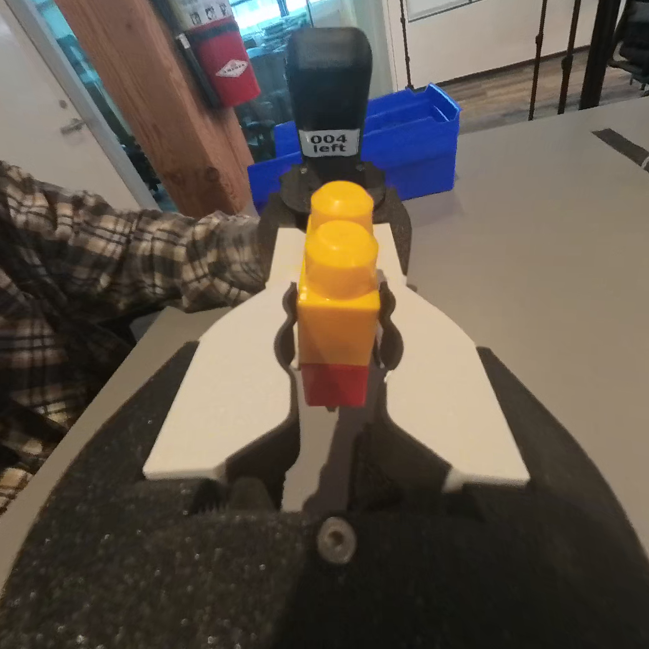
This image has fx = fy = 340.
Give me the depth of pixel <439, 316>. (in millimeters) approximately 104mm
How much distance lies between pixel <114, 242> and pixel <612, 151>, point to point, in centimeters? approximately 64.2cm
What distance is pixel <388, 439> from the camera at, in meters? approximately 0.072m
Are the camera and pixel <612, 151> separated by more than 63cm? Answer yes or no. no
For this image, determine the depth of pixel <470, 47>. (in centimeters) approximately 378.1cm
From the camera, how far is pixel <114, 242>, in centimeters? approximately 40.3cm
